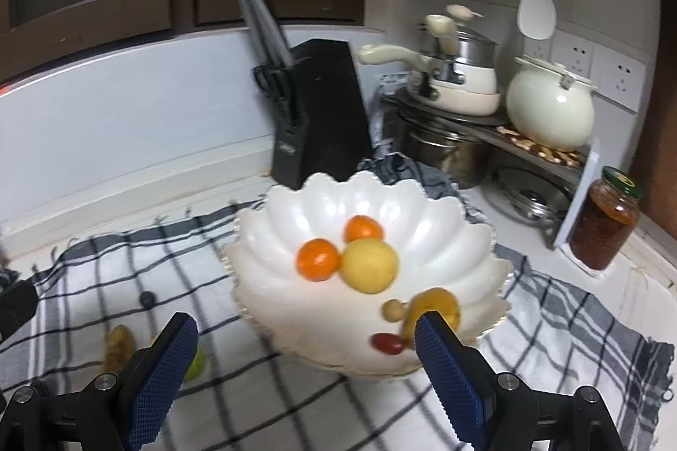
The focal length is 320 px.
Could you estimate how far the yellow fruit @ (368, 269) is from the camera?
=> 11.9 inches
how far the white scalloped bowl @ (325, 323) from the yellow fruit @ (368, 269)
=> 2.6 inches
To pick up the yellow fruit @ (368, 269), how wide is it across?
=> 2.2 inches
